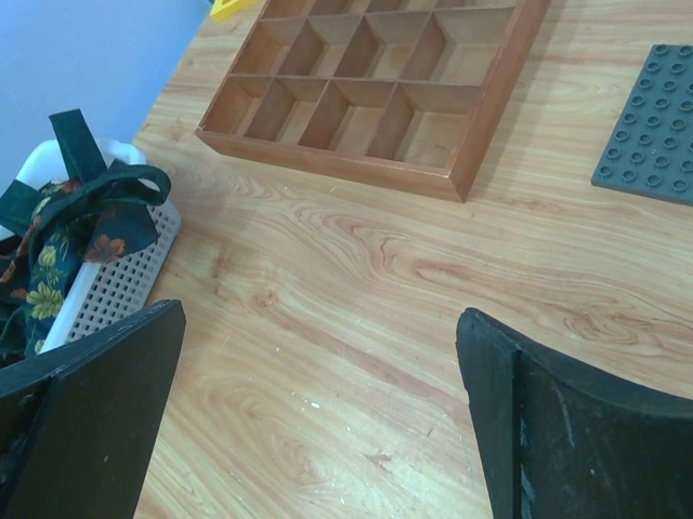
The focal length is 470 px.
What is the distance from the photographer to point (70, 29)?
67.7 centimetres

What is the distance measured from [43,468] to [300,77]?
50.6 centimetres

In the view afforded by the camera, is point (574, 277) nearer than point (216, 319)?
Yes

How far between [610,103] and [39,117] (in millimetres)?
746

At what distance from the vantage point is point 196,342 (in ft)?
1.655

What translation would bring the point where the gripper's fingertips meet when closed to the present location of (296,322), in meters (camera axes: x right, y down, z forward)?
(-0.039, 0.044, 0.302)

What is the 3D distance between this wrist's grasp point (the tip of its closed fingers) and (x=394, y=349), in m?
0.256

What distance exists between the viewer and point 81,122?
509 millimetres

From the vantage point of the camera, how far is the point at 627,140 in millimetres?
358

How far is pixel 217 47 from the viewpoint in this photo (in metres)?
0.712

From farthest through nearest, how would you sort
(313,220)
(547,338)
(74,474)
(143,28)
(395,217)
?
1. (143,28)
2. (313,220)
3. (395,217)
4. (547,338)
5. (74,474)

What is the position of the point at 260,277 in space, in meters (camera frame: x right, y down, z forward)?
(-0.092, 0.019, 0.494)

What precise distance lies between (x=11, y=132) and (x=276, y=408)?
0.583 meters

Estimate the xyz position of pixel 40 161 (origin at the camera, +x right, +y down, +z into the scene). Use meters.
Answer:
(-0.414, -0.133, 0.612)

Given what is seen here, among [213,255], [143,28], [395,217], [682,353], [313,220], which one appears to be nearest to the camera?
[682,353]

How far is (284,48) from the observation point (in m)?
0.604

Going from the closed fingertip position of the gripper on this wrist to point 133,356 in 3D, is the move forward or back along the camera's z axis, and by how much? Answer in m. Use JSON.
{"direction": "back", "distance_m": 0.037}

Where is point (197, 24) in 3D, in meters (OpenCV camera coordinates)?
(-0.267, -0.423, 0.819)

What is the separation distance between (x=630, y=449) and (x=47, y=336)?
0.507 m

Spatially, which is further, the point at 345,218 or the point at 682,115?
the point at 345,218

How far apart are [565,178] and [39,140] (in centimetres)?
72.7

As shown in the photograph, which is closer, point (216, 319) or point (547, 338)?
point (547, 338)

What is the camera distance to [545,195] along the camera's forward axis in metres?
0.381

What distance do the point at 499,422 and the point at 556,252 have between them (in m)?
0.285

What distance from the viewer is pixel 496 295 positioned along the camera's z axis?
37.0 cm

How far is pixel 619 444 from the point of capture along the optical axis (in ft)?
0.207

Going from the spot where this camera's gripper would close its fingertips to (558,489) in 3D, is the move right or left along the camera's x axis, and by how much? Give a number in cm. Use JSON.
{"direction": "right", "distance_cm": 4.6}
